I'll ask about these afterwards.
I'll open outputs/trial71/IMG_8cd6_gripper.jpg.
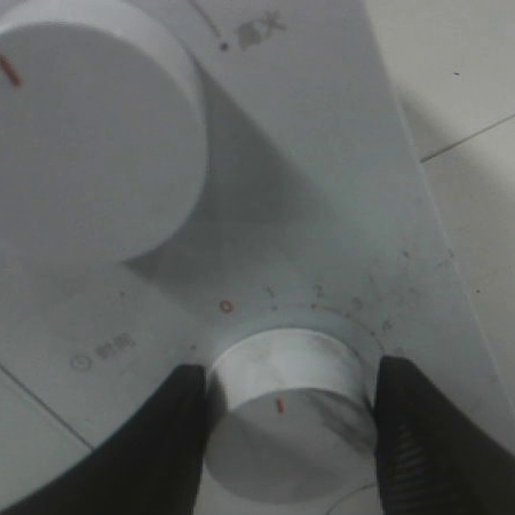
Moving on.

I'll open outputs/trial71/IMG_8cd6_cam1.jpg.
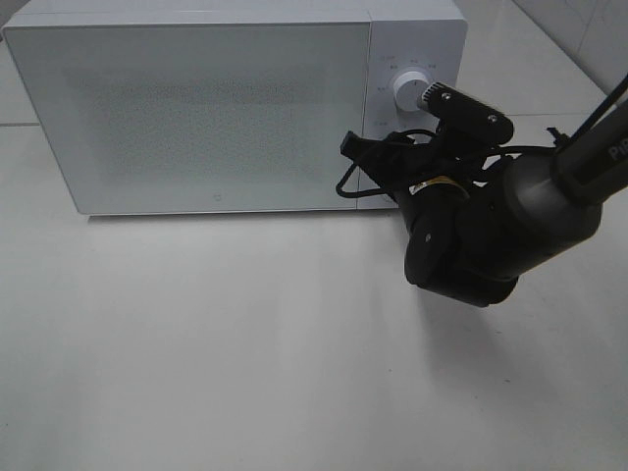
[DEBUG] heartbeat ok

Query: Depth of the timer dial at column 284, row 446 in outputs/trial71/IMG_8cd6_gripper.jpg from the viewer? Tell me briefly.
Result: Approximately 11.3 cm.
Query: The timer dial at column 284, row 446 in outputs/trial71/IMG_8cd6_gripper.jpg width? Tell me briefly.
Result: Approximately 3.1 cm.
